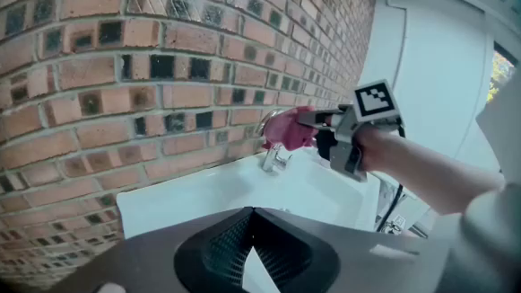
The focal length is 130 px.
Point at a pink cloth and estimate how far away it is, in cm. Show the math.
Position in the image: (282, 128)
Edges: (284, 112), (293, 149)
Size in the image = √((293 - 284)² + (149 - 112)²) = 38 px
Physical size ≈ 8.6 cm
Depth = focal length × physical size / size in the image = 130 × 8.6 / 38 = 29.4 cm
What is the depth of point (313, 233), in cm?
6.5
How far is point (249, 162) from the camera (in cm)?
50.1
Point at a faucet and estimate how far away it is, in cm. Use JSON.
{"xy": [272, 161], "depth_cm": 48.7}
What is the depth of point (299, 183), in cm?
52.7
